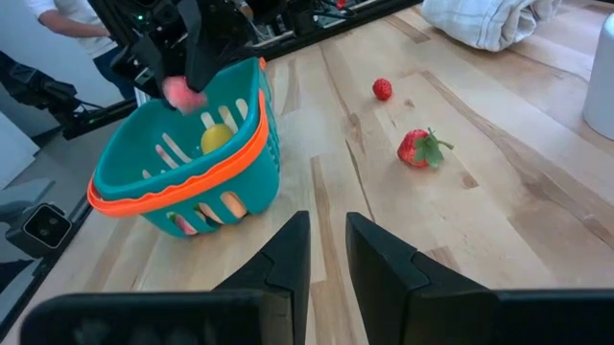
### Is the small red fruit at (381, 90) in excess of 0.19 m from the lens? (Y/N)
Y

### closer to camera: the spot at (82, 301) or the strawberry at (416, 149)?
the spot at (82, 301)

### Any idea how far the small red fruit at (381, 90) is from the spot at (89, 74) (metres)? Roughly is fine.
3.71 m

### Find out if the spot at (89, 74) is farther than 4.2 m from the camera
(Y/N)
N

